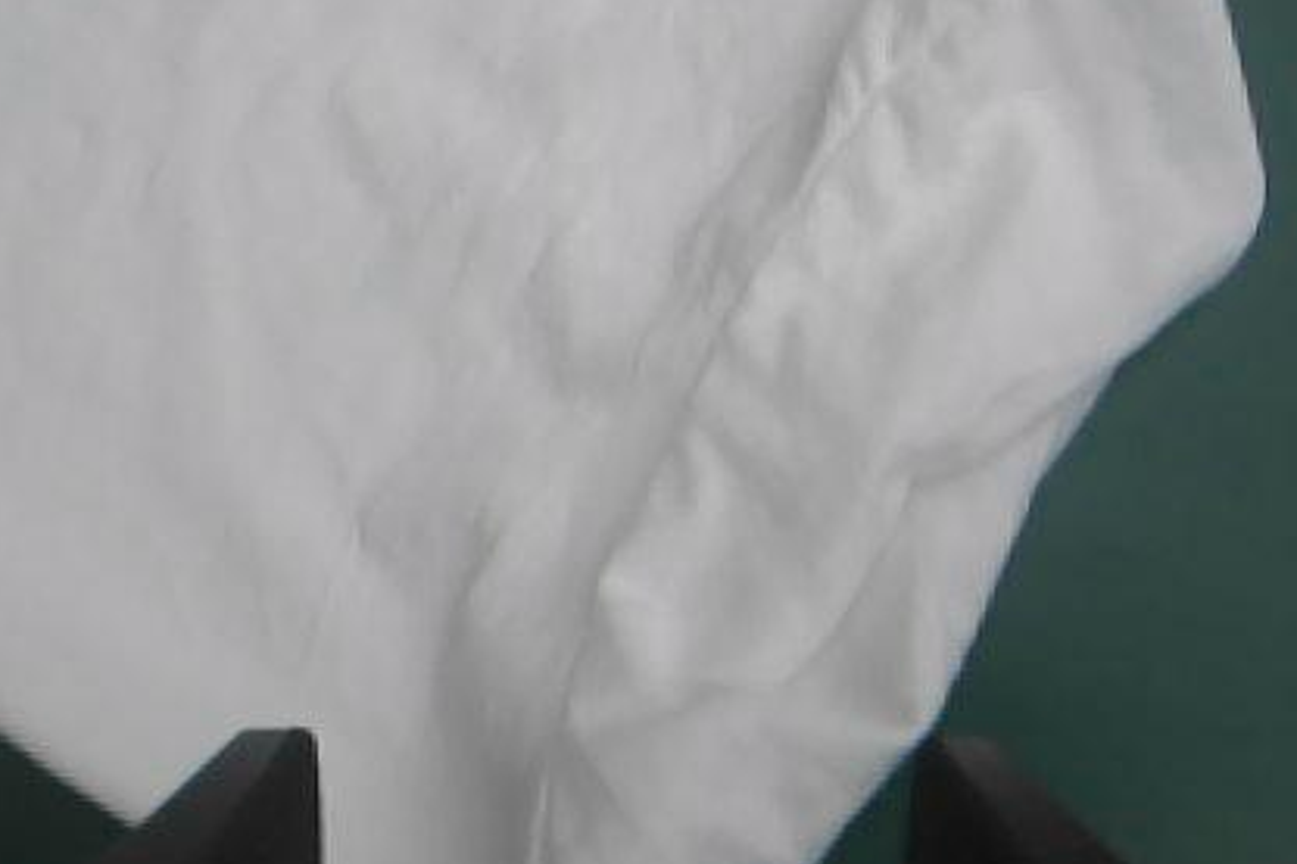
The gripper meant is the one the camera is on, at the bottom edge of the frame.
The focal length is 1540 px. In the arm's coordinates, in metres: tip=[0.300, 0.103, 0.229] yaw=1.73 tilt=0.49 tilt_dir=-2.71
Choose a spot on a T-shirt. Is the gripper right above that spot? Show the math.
T-shirt: pixel (469, 269)
Where the gripper would land: (706, 732)
Offset right in the picture ≈ -0.047 m
Offset up in the picture ≈ 0.080 m
Picture right, in the arm's axes = (cos(yaw), sin(yaw)) = (cos(1.73), sin(1.73)) = (-0.159, 0.987)
Picture up, in the arm's axes = (-sin(yaw), cos(yaw)) = (-0.987, -0.159)
Move = offset right × picture right + offset up × picture up = -0.047 × (-0.159, 0.987) + 0.080 × (-0.987, -0.159) = (-0.071, -0.059) m
Target = tip + move = (0.300, 0.103) + (-0.071, -0.059) = (0.229, 0.044) m
Distance to move = √((-0.071)² + (-0.059)²) = 0.092 m
Lined up (within 0.02 m)? 0.092 ≥ 0.02, so no
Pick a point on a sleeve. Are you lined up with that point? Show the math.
Sleeve: pixel (1030, 176)
Where the gripper would land: (706, 732)
Offset right in the picture ≈ 0.051 m
Offset up in the picture ≈ 0.091 m
Picture right, in the arm's axes = (cos(yaw), sin(yaw)) = (cos(1.73), sin(1.73)) = (-0.159, 0.987)
Picture up, in the arm's axes = (-sin(yaw), cos(yaw)) = (-0.987, -0.159)
Move = offset right × picture right + offset up × picture up = 0.051 × (-0.159, 0.987) + 0.091 × (-0.987, -0.159) = (-0.098, 0.036) m
Target = tip + move = (0.300, 0.103) + (-0.098, 0.036) = (0.202, 0.139) m
Distance to move = √((-0.098)² + 0.036²) = 0.104 m
Lined up (within 0.02 m)? 0.104 ≥ 0.02, so no
